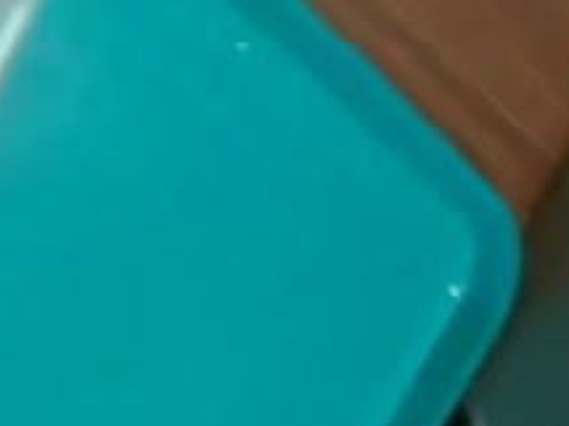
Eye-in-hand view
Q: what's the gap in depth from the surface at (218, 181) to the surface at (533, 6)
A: 9 cm
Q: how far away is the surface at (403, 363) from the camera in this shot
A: 41 cm
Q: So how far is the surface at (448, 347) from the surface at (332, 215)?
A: 10 cm
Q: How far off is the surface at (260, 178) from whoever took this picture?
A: 34 cm
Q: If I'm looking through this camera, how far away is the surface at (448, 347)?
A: 42 cm
